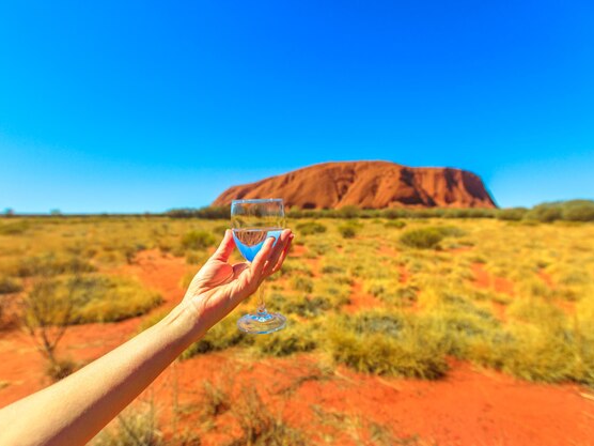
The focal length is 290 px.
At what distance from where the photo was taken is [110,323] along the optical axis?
5.54 meters

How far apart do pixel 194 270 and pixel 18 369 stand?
17.9 feet

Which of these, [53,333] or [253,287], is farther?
[53,333]

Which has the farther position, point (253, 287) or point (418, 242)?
point (418, 242)

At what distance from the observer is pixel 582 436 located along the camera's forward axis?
8.17 feet

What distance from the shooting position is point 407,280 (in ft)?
28.3

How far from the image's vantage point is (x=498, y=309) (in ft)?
21.1

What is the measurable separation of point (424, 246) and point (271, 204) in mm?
14995

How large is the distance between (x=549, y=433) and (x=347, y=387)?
1.82 metres

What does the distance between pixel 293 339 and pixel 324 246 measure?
35.0 ft

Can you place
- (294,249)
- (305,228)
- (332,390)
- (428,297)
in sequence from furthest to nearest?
1. (305,228)
2. (294,249)
3. (428,297)
4. (332,390)

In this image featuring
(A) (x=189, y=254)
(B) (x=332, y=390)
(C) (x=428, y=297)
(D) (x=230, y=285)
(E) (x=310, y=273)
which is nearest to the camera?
(D) (x=230, y=285)

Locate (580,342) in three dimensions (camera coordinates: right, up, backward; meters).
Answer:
(3.79, -1.60, -3.79)

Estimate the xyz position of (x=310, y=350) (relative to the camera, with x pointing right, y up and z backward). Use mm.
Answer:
(196, -1844, -4152)

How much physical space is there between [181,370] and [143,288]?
4244 millimetres

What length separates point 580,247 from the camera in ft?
45.9

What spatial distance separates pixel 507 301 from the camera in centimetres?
691

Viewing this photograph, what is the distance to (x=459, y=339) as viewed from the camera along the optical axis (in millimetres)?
4196

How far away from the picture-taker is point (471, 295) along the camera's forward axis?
7057 mm

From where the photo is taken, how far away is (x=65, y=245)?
14589 millimetres

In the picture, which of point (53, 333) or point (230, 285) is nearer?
point (230, 285)

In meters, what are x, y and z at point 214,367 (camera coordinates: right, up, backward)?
(-1.06, -1.86, -3.71)

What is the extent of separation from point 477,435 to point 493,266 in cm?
910
